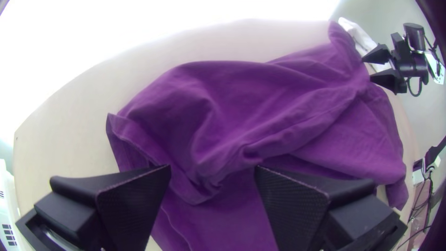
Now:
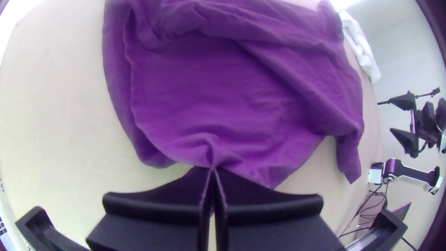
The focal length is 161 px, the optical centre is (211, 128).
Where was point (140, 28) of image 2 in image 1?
[170, 180]
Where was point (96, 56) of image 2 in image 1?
hidden
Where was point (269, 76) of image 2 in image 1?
[326, 177]
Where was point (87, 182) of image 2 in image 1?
out of view
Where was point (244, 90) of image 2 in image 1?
hidden
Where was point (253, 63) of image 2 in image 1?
[309, 171]
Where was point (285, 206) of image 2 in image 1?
on the gripper
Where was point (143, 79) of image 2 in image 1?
[202, 242]
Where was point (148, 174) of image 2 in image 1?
out of view
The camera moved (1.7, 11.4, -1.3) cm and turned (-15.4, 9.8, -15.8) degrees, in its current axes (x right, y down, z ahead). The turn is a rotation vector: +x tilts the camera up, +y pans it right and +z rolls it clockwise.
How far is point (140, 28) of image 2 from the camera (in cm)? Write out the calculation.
In image 1: (170, 180)
Lens distortion: too large to triangulate
Depth ≈ 14.7 cm
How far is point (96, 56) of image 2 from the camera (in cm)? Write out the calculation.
In image 1: hidden, so can't triangulate
Depth ≈ 13.8 cm
